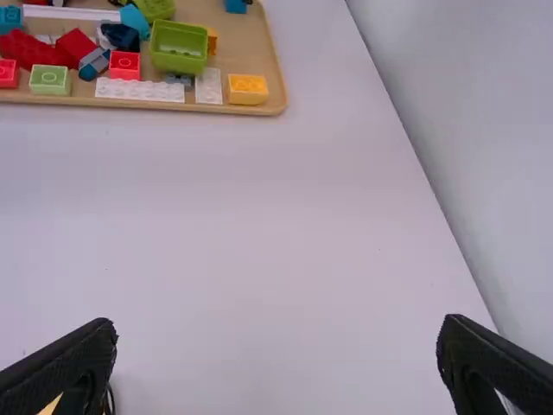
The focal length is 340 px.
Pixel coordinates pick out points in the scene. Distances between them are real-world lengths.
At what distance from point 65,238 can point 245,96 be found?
25.3 cm

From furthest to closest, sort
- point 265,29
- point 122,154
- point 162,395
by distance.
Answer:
1. point 265,29
2. point 122,154
3. point 162,395

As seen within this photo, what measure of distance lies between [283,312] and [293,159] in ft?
0.607

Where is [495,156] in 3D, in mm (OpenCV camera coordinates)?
(254, -64, 391)

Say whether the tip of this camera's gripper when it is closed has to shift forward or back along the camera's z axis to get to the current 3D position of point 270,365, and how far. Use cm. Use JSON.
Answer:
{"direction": "forward", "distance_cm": 19.3}

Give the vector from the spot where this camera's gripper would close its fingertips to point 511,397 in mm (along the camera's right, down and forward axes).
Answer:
(46, 2, -29)

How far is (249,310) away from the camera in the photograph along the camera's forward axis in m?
0.307

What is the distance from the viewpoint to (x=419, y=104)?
505 millimetres

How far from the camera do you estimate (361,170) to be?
433mm

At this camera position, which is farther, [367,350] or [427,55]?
[427,55]

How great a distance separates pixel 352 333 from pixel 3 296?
29.6cm

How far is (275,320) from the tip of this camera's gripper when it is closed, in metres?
0.223

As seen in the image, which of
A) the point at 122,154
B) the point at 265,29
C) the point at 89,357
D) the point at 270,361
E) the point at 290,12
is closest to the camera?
the point at 89,357

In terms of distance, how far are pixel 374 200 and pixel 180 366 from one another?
0.916ft

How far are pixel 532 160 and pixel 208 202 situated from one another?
0.342 metres

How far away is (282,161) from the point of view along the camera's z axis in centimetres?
40.7

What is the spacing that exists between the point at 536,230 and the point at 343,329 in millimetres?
228

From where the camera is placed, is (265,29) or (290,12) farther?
(290,12)

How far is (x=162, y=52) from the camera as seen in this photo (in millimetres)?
406

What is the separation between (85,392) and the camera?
83 millimetres

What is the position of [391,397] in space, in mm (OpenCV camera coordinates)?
(102, 166, 300)

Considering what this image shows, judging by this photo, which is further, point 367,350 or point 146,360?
point 367,350

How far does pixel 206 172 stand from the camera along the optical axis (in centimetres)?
37.0

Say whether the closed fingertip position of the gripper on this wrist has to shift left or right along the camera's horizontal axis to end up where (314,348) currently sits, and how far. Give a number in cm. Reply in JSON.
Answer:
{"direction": "right", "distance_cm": 3.3}

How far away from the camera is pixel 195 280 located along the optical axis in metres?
0.308

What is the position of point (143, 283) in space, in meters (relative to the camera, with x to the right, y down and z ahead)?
(-0.118, 0.063, 0.295)

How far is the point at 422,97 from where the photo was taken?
19.63 inches
